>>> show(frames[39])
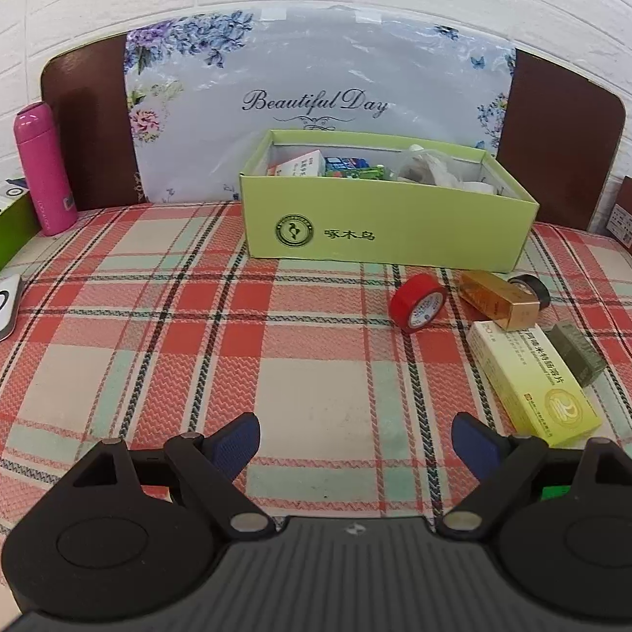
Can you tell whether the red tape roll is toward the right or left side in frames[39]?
right
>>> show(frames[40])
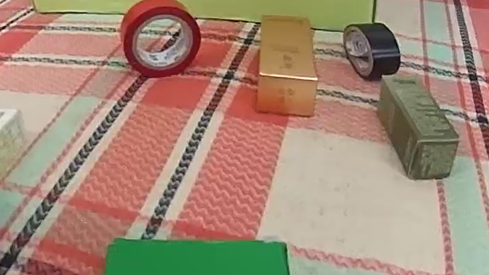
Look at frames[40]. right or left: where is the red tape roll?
left
